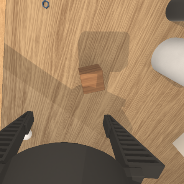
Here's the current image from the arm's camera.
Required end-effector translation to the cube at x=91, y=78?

Right by 0.035 meters, up by 0.003 meters, forward by 0.102 meters.

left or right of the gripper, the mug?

Right.

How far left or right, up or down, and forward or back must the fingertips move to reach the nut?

Left by 0.041 meters, up by 0.112 meters, forward by 0.129 meters.

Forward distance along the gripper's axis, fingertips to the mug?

0.081 meters.

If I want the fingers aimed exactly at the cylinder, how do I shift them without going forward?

Right by 0.156 meters, up by 0.101 meters.

